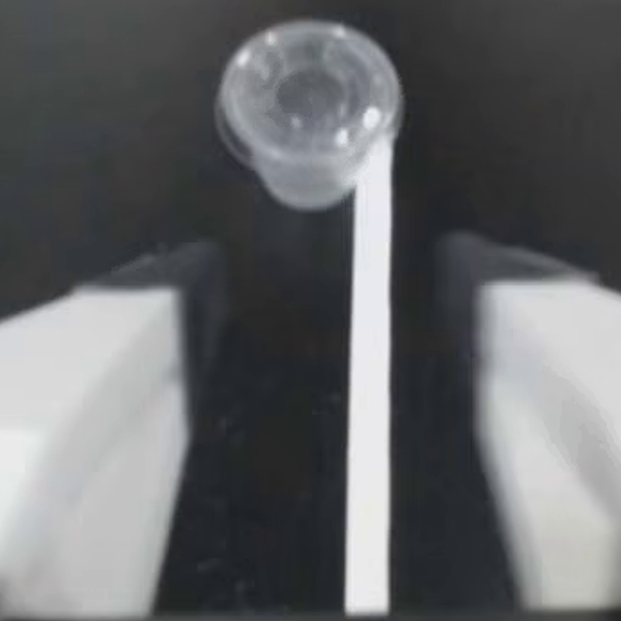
Input: Width of the plastic cup please. Use cm. Answer in JSON.
Output: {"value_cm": 4.3}
Input: What's the camera's distance to the plastic cup in cm? Answer in JSON.
Output: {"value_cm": 27.8}
